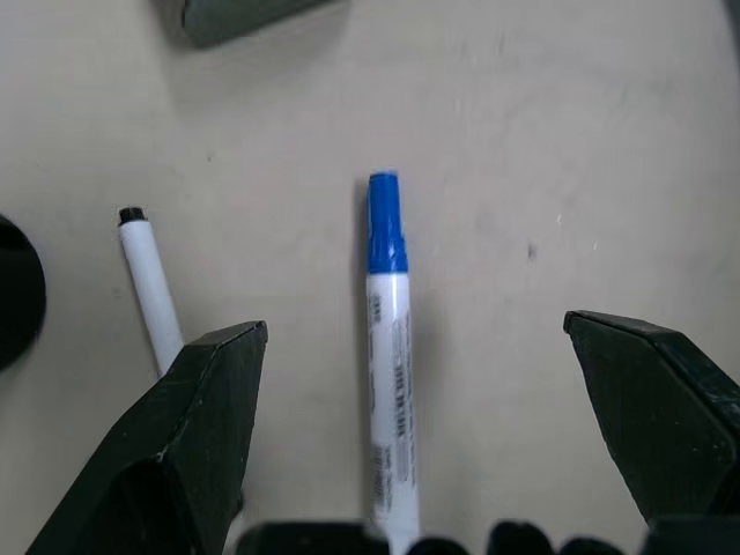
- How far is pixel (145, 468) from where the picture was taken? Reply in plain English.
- The camera is 5.8 cm from pixel (145, 468).
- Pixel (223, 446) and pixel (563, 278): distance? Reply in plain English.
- They're about 12.6 cm apart.
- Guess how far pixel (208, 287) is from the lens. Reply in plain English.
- The camera is 15.3 cm from pixel (208, 287).
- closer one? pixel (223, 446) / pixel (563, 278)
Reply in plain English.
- Pixel (223, 446) is closer to the camera.
